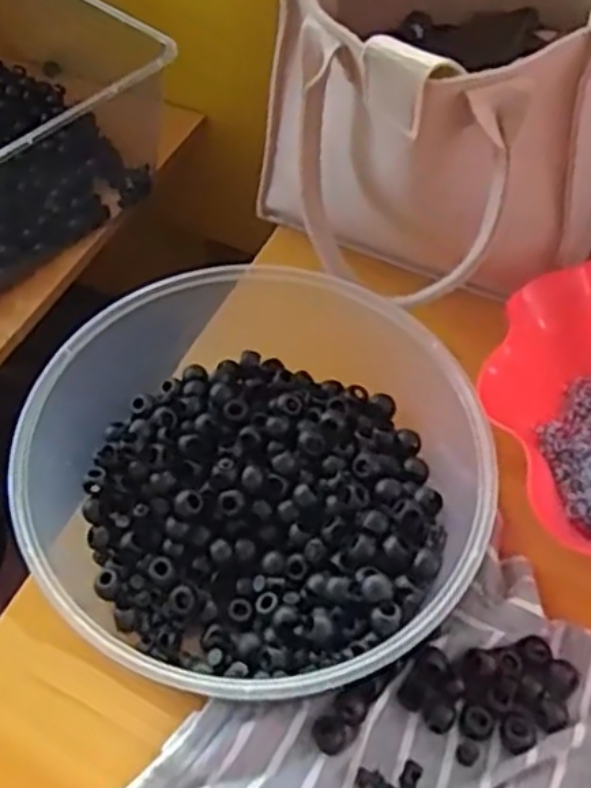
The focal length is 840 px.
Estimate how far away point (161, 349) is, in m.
0.395
